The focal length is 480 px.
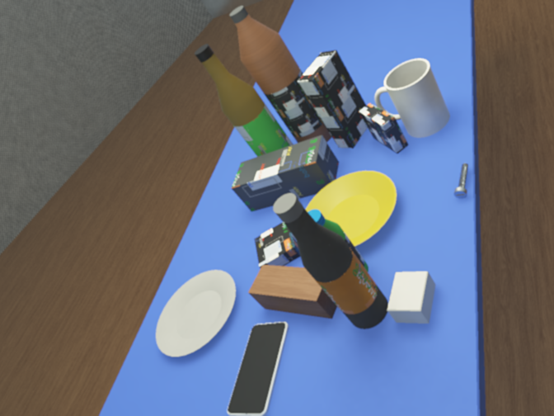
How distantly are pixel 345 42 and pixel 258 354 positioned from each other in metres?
0.904

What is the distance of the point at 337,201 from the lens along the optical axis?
86.1 centimetres

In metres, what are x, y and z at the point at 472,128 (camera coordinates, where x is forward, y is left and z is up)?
(0.807, -0.332, 0.135)

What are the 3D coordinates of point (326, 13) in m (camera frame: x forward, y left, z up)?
(1.509, -0.156, 0.607)

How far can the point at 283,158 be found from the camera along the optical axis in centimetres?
92.3

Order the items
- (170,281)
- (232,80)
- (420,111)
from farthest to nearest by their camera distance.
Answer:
(170,281), (232,80), (420,111)

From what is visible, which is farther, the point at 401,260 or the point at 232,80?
the point at 232,80

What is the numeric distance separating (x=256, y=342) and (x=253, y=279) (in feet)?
0.456

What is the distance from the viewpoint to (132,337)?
2152 mm

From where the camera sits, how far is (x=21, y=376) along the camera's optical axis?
2.427 meters

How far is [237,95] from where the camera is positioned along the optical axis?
90.1 centimetres

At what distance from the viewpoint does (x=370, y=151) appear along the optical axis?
91.7 cm

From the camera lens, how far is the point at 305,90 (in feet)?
2.929

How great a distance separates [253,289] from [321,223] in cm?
17.8

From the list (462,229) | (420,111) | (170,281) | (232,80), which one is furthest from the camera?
(170,281)

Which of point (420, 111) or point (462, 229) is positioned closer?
point (462, 229)

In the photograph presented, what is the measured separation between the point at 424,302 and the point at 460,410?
0.436 feet

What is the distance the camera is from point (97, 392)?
2.028 metres

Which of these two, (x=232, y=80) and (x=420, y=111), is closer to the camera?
(x=420, y=111)

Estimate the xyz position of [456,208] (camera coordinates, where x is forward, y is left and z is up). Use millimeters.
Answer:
(711, -267, -1)

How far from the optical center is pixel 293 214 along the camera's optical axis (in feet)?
1.767

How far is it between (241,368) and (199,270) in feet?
0.924

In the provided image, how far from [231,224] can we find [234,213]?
0.030 metres
